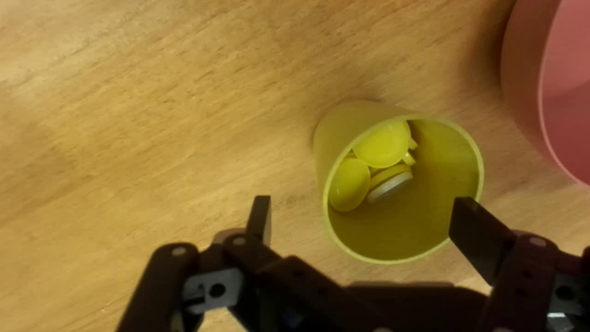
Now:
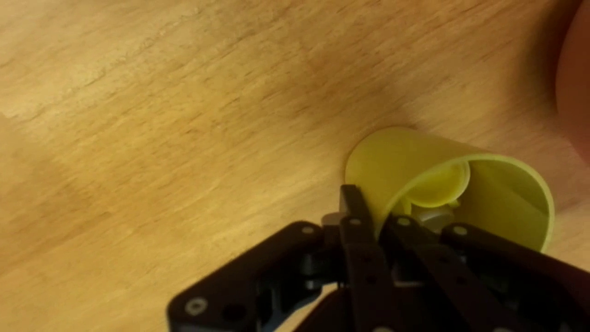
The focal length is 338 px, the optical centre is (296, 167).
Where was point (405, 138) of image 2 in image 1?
[360, 109]
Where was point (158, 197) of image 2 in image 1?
[138, 162]
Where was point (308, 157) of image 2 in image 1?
[277, 129]
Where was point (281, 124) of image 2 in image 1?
[252, 97]
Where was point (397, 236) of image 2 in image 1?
on the gripper
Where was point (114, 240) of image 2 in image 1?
[96, 202]
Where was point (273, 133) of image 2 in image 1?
[244, 106]
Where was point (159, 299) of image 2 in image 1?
[137, 261]
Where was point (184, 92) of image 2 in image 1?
[162, 64]
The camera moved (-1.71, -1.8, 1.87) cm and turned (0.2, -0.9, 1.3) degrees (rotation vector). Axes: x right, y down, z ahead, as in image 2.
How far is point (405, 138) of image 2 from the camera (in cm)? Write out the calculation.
Same point in image 1: (360, 109)
Lens distortion: small
With the camera's turn undone = (360, 109) rotated by (-0.2, 0.9, -1.3) degrees = (364, 109)
Shift in x = 364 - 405 = -41 px
Pixels from centre = 364 - 296 = 68 px
Depth = (focal length * move right - pixels from centre * move ahead) / shift = (338 * (-1.71) - 68 * 1.87) / (-41) = (-577.98 - 127.16) / (-41) = -705.14 / (-41) = 17.2 cm
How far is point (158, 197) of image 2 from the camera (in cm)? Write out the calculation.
Same point in image 1: (138, 162)
Lens distortion: small
With the camera's turn undone = (138, 162) rotated by (-0.2, 0.9, -1.3) degrees = (144, 167)
Shift in y = 167 - 197 = -30 px
Pixels from centre = 167 - 167 = 0 px
Depth = (focal length * move down - pixels from centre * move ahead) / shift = (338 * (-1.8) - 0 * 1.87) / (-30) = (-608.4 - 0) / (-30) = -608.4 / (-30) = 20.3 cm
